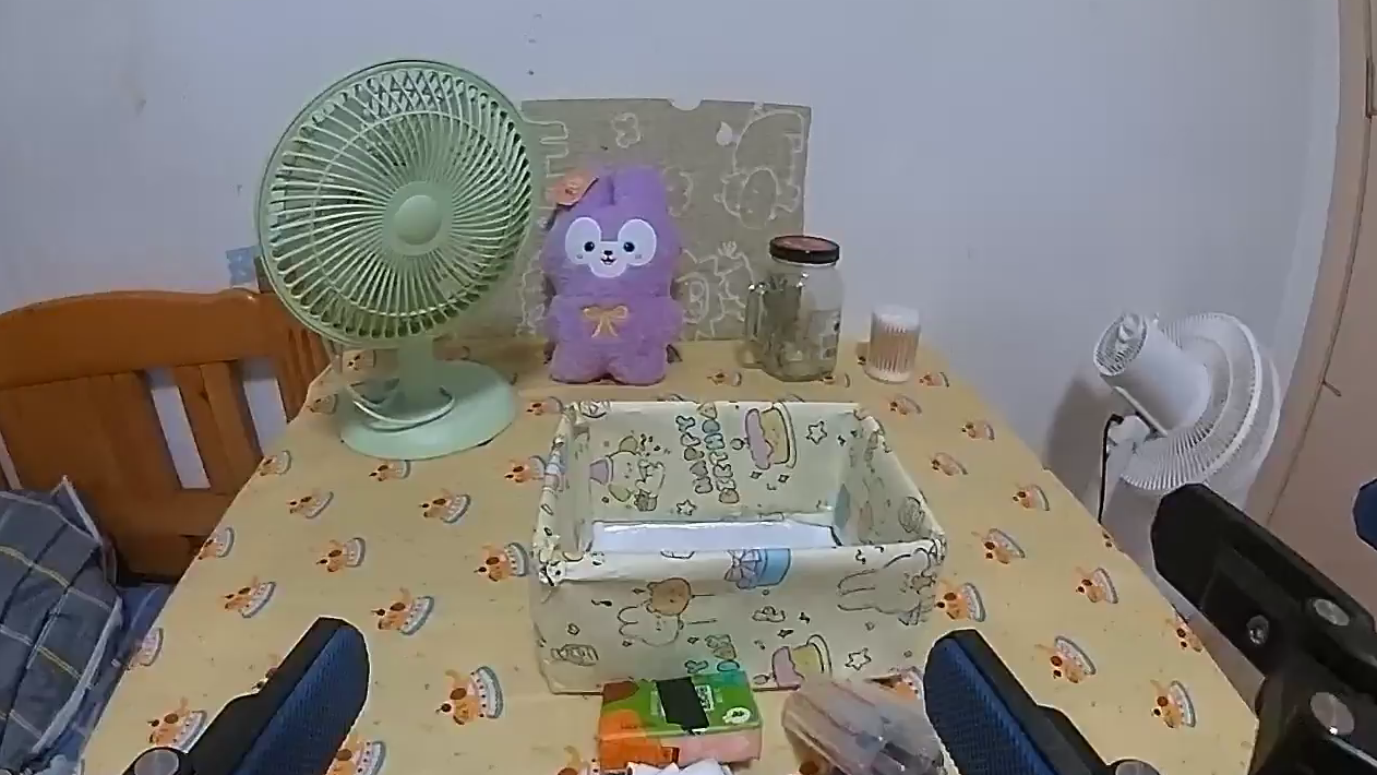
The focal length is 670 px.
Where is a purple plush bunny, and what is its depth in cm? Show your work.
Location: (611, 282)
Endpoints: (546, 278), (676, 274)
Size in the image = √((676 - 546)² + (278 - 274)²) = 130 px
True size ≈ 13.1 cm
Distance = focal length · true size / size in the image = 670 · 13.1 / 130 = 67.5 cm
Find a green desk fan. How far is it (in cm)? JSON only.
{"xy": [402, 238], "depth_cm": 42.3}
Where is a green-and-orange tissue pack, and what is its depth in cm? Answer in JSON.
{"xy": [682, 720], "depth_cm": 27.6}
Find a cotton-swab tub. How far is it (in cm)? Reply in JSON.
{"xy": [895, 344], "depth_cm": 67.3}
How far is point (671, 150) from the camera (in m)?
0.68
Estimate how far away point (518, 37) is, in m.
0.61
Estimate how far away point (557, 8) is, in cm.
59.6
